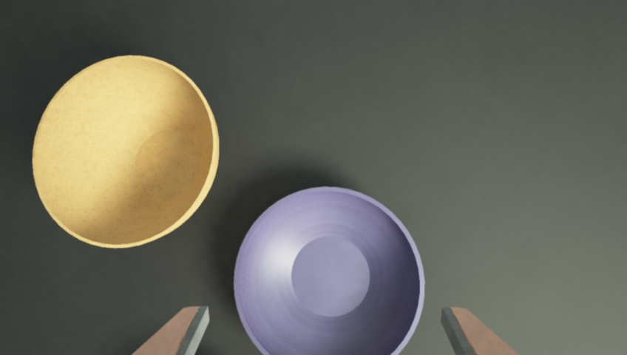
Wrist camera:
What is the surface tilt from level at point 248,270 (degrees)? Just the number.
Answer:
55
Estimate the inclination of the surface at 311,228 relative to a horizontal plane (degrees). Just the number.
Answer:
35
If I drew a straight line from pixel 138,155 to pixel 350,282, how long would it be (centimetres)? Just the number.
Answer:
15.1
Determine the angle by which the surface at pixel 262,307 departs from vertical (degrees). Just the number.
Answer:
46
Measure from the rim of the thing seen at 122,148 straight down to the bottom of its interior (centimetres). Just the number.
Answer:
4.7
